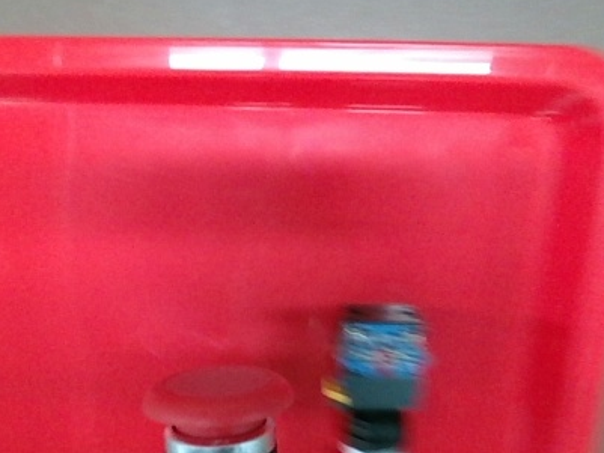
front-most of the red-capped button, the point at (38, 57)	The red-capped button
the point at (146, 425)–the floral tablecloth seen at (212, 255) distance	No floral tablecloth visible
